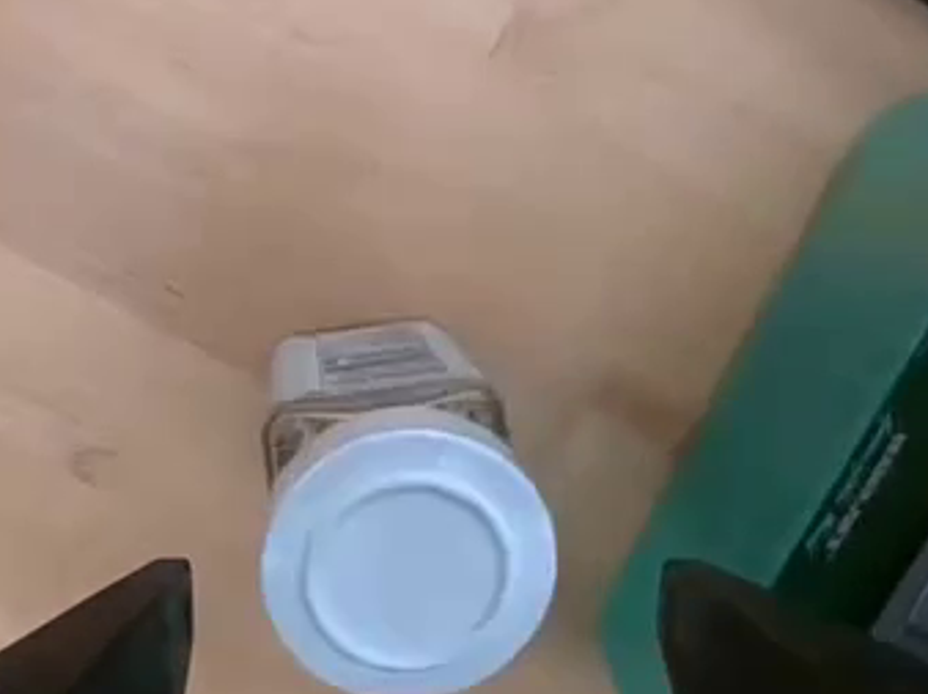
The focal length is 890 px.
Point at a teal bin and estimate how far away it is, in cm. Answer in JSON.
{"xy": [888, 462], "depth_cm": 17.4}
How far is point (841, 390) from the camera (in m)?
0.185
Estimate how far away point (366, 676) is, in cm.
13.5
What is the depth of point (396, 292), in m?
0.225
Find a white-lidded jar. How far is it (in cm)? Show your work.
Position in the image: (407, 549)
Edge pixels: (270, 511), (547, 511)
Apparent size = 547 - 270 = 277 px
True size ≈ 4.0 cm
Distance = focal length * true size / apparent size = 890 * 4.0 / 277 = 12.9 cm
